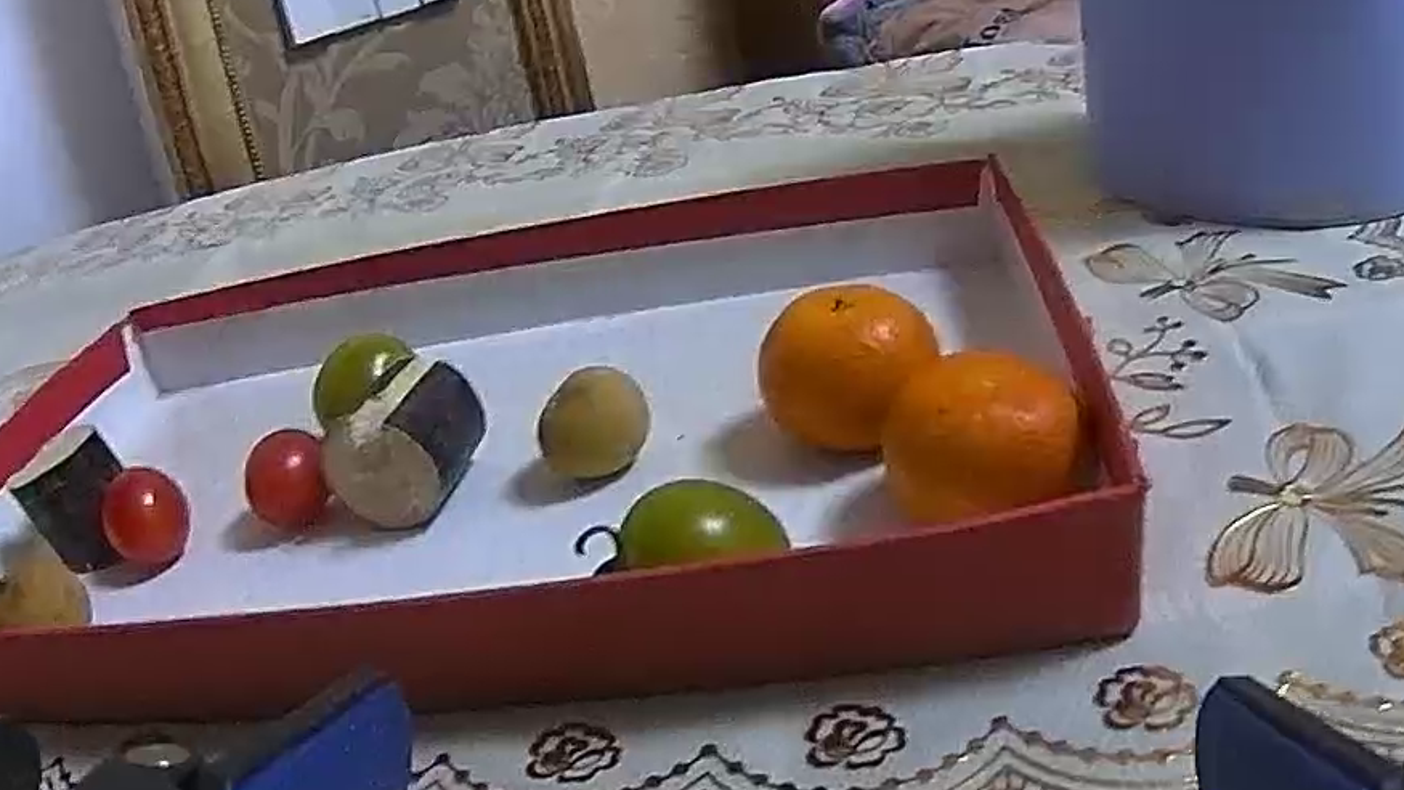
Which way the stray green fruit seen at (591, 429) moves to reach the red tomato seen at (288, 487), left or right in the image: left.
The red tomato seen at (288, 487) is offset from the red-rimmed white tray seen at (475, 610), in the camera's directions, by 7.7 centimeters to the left, 1.5 centimeters up and 8.6 centimeters forward.
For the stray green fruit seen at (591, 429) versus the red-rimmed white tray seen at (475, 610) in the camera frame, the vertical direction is up.
